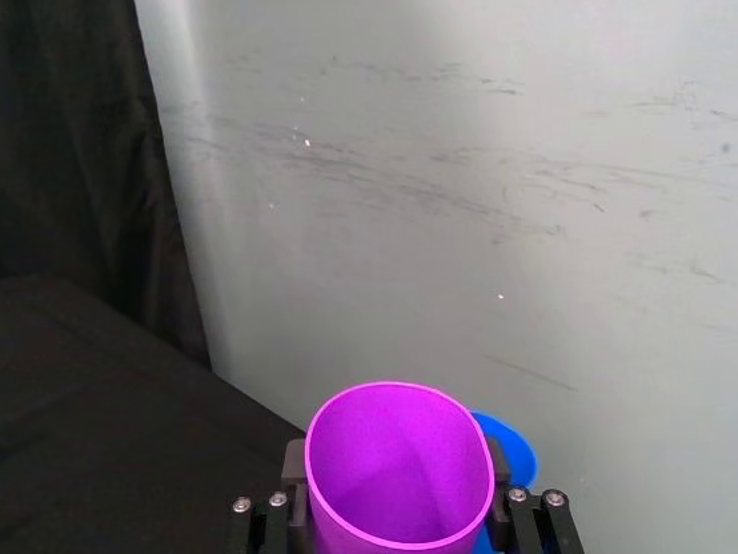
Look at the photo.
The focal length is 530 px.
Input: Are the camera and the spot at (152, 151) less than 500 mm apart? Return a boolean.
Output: False
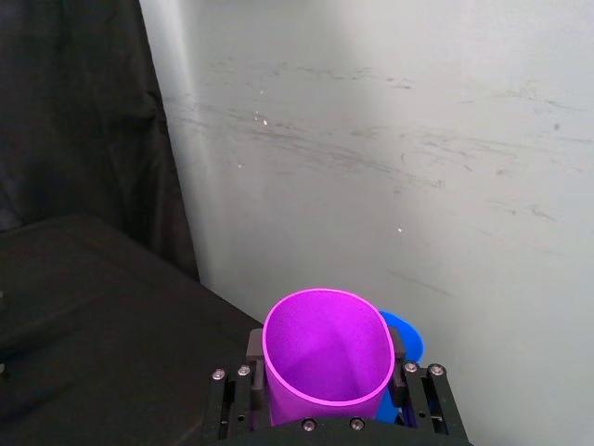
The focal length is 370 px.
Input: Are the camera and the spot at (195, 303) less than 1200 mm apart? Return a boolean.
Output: True
